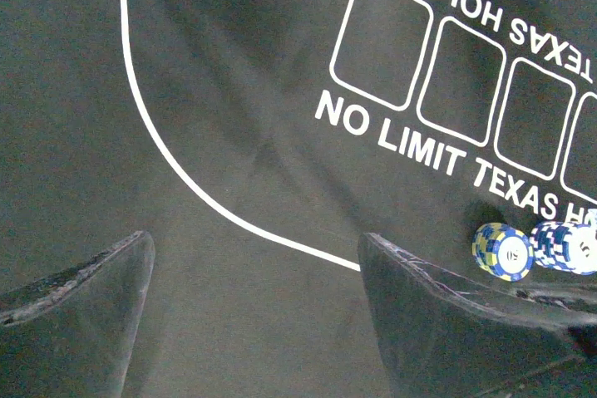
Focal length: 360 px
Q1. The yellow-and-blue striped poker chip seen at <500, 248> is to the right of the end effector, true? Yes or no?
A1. Yes.

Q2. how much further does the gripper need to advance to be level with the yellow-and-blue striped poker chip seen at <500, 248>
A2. 6 cm.

